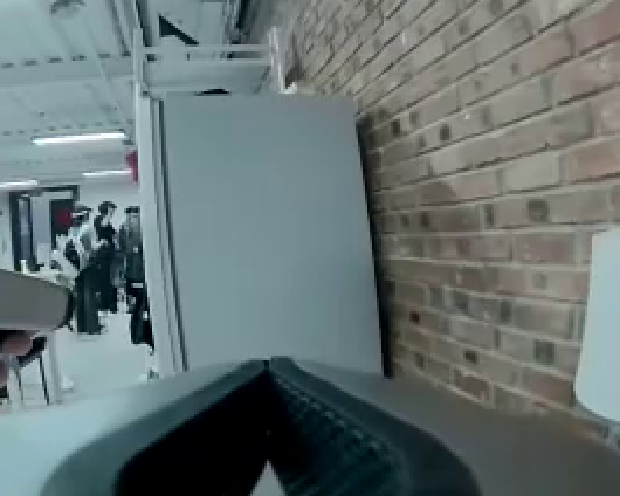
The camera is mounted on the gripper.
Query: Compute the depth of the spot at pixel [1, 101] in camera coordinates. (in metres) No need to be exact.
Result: ~2.8m
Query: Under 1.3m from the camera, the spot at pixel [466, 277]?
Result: yes
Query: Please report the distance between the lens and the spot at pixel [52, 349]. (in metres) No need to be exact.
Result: ~2.2m
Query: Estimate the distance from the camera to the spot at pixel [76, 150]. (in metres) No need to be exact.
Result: ~3.7m
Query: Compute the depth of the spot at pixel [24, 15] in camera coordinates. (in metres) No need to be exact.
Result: ~1.8m
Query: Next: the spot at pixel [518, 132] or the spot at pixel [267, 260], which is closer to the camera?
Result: the spot at pixel [518, 132]
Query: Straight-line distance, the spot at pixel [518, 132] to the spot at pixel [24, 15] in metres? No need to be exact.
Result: ~3.3m
